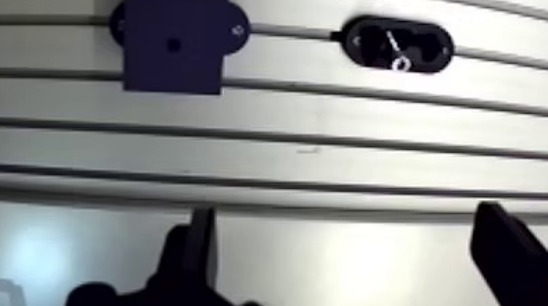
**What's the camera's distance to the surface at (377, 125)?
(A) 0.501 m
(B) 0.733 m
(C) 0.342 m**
(A)

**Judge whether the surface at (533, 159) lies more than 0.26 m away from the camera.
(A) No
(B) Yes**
(B)

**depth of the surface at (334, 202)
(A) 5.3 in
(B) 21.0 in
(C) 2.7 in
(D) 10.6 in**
(B)

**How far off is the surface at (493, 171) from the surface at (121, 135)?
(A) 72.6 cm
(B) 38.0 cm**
(B)

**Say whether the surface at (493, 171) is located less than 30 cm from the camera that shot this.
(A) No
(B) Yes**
(A)

